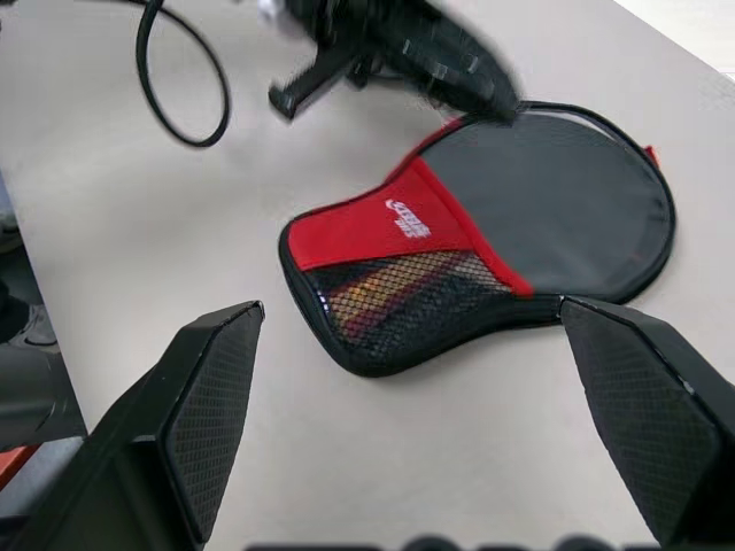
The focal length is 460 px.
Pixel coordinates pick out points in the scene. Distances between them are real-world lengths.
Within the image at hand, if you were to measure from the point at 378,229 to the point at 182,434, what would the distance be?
0.787ft

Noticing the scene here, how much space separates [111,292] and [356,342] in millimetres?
159

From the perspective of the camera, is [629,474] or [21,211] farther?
[21,211]

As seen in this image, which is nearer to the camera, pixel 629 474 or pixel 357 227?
pixel 629 474

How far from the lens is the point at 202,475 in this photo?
0.069m

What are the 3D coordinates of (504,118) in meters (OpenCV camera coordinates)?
(0.074, -0.082, 0.235)

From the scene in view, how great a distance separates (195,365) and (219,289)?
223 millimetres

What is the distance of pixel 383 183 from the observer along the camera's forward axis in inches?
12.80

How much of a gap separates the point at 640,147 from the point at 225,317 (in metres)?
0.385

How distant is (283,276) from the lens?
291mm

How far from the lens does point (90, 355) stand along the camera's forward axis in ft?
0.907

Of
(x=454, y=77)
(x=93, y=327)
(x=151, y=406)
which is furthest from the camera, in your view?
(x=93, y=327)

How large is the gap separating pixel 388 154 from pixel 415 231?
7.5cm

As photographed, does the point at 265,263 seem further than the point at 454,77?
Yes

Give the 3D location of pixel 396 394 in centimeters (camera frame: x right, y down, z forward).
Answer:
(2.0, 6.9, 26.2)

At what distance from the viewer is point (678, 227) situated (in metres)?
0.337

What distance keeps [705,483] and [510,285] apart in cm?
23.5

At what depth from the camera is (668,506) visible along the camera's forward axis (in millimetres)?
67

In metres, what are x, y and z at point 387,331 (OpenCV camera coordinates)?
(0.015, 0.033, 0.271)

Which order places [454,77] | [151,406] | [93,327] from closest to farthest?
[151,406] < [454,77] < [93,327]

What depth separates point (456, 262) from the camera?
290 mm

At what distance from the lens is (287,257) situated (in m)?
0.282

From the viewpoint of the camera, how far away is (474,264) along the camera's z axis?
29.1cm
